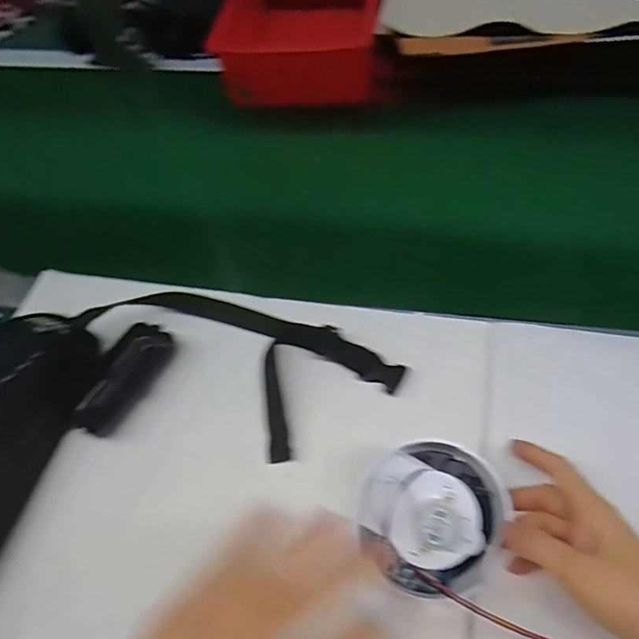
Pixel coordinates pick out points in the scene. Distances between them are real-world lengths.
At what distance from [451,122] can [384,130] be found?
10.9cm

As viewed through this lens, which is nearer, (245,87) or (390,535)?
(390,535)

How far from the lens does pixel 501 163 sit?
80.9cm

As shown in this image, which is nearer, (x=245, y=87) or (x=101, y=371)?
(x=101, y=371)

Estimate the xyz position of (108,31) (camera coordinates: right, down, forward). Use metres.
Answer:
(-0.313, -0.433, 0.828)

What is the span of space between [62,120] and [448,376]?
86.0cm

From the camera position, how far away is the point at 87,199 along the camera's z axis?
0.992 m

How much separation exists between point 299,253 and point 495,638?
625 mm

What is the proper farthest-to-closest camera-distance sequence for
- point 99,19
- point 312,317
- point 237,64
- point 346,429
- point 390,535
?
point 99,19 > point 237,64 > point 312,317 > point 346,429 > point 390,535

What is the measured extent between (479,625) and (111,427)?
34.3 centimetres

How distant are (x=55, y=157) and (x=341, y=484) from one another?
0.847 metres

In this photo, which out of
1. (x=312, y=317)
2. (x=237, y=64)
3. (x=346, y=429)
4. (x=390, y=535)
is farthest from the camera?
(x=237, y=64)

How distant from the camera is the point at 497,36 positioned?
647 mm

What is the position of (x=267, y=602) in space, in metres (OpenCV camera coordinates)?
(-0.022, 0.123, 0.215)

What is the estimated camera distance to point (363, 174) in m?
0.812

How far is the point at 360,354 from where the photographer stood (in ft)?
1.511

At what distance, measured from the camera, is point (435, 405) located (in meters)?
0.436

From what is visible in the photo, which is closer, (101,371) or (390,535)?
(390,535)

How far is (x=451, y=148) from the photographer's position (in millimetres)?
809

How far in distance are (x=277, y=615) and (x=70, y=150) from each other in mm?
977

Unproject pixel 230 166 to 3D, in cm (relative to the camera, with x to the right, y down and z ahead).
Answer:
(-16.8, -29.7, 102.6)

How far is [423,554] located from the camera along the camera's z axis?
1.079 ft

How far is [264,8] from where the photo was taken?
75.1cm
